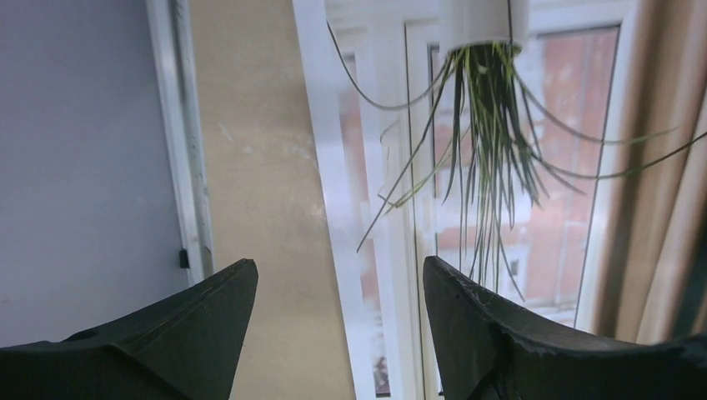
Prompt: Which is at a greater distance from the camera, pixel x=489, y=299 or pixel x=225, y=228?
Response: Pixel x=225, y=228 is more distant.

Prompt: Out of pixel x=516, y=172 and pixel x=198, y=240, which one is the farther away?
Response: My answer is pixel x=198, y=240.

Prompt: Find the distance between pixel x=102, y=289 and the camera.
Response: Around 22.0 cm.

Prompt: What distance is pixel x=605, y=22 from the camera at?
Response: About 18.4 cm from the camera.

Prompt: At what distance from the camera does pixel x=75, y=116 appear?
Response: Looks like 19.3 cm.

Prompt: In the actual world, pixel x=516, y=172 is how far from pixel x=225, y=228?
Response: Just about 19.3 cm.

